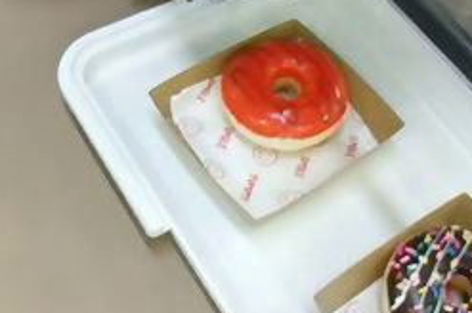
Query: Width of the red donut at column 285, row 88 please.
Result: 92mm
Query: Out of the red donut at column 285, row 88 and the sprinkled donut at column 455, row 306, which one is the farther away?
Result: the red donut
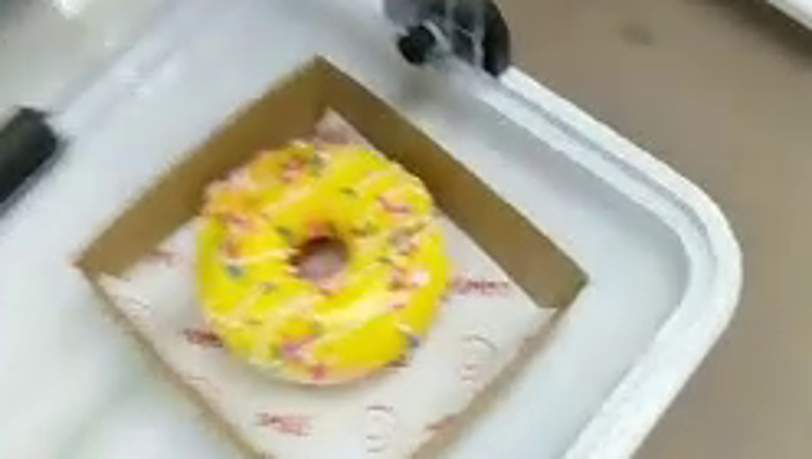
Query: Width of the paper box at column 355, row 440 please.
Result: 144mm
